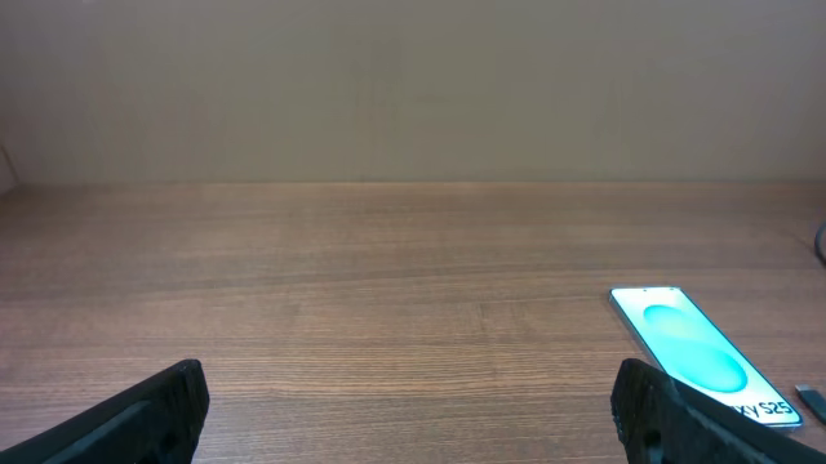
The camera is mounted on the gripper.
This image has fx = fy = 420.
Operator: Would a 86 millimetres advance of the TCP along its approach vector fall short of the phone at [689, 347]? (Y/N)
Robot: Y
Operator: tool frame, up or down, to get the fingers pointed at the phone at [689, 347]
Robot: You'd move down.
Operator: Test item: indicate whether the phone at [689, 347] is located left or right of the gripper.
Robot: Right, that's it.
